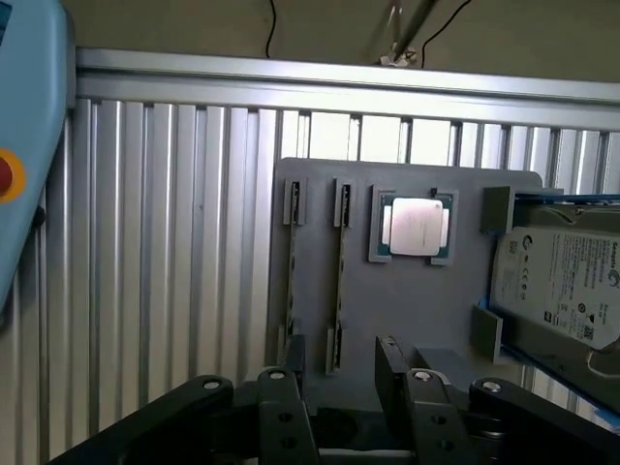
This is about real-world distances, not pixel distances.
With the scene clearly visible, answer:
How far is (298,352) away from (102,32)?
1288 mm

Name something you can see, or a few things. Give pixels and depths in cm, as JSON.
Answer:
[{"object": "CPU", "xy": [418, 228], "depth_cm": 28.1}, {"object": "hard drive", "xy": [568, 281], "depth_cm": 21.3}, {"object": "grey holder", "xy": [425, 309], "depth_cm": 30.1}, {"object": "ram", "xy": [338, 281], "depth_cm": 28.9}]

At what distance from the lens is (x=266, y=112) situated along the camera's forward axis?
0.967ft

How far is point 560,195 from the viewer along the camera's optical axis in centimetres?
23.0

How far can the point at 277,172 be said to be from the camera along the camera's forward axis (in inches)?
11.54

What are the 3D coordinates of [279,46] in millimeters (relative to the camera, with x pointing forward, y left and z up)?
(1091, 85, 547)

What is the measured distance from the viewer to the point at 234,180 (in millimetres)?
299

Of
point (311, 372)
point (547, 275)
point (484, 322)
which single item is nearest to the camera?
point (547, 275)

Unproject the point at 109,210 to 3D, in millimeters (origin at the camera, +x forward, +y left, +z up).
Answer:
(298, 156, 21)

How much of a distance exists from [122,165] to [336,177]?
167 mm

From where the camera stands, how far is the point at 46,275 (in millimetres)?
300

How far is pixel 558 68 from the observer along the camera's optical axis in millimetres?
1126

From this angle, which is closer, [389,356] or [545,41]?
[389,356]

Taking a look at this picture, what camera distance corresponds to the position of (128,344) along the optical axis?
1.003 feet

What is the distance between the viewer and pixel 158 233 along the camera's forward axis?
0.30m

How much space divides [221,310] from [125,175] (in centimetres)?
13.0

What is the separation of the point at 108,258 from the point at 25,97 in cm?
12.4

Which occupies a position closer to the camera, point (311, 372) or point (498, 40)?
point (311, 372)
